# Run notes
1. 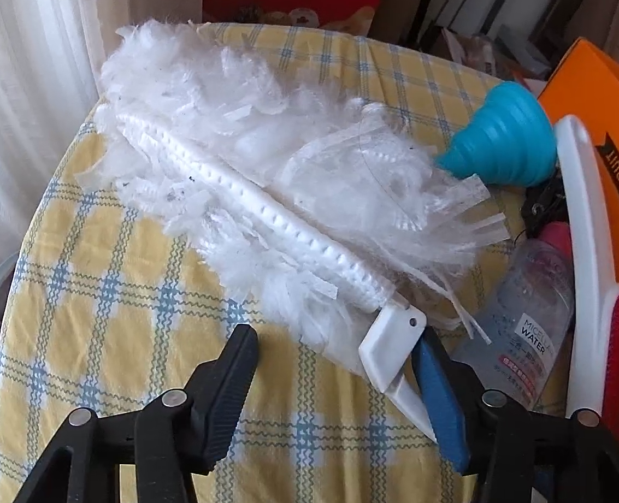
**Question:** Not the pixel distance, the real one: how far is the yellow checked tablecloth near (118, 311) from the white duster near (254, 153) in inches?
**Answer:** 3 in.

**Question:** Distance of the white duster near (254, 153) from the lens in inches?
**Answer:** 4 in.

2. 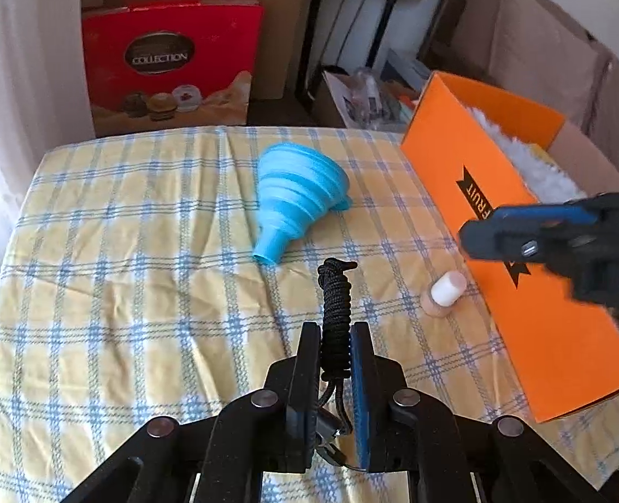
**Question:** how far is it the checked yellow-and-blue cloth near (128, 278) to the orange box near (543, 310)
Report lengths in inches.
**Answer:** 10 in.

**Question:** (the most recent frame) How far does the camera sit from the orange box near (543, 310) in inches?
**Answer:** 7 in.

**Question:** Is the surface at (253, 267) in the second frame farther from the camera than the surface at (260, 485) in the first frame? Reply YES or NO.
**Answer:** YES.

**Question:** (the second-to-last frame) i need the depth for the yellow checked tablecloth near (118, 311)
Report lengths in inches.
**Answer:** 5 in.

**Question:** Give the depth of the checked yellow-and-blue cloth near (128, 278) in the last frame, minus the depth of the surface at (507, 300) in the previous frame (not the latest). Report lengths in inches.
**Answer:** 3 in.

